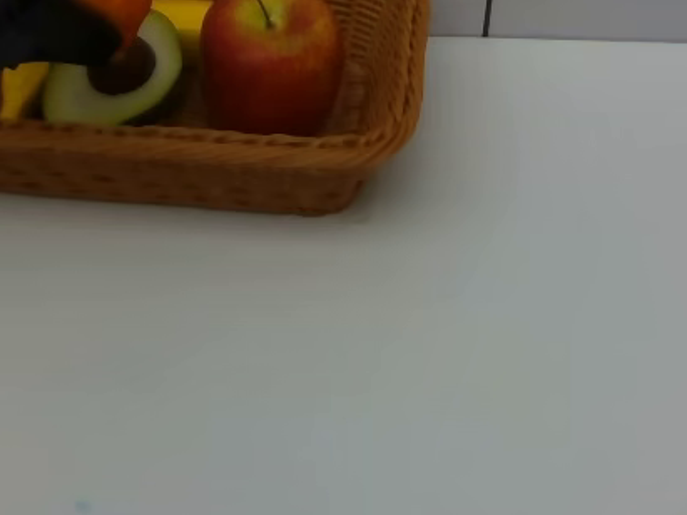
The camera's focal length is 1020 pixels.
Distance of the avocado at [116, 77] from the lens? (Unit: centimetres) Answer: around 57.5 cm
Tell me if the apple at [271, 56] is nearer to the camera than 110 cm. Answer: yes
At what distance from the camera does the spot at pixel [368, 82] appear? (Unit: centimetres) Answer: around 65.1 cm
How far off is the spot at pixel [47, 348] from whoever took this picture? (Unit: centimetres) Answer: around 49.9 cm
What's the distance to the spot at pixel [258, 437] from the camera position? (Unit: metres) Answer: around 0.466 m
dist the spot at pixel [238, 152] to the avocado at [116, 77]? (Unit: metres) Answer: around 0.106 m
